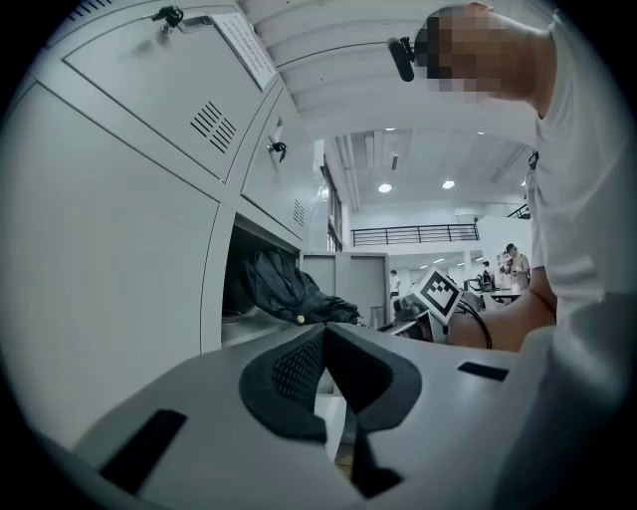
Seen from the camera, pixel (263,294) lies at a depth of 0.2 m.
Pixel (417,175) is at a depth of 4.4 m.
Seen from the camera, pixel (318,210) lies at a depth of 0.8 m.
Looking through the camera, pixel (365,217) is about 6.1 m away.
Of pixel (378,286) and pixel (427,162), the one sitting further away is pixel (427,162).
